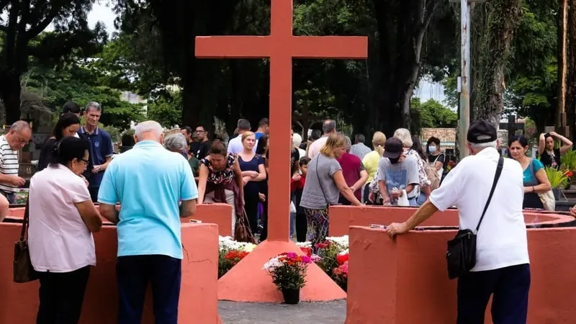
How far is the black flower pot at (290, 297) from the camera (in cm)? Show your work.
Endpoints: (281, 290), (300, 290)
Real span: about 18.3 cm
Span in pixels = 300 - 281 = 19 px
Focal length: about 950 px
Depth = focal length * real span / span in pixels = 950 * 18.3 / 19 = 915.0 cm
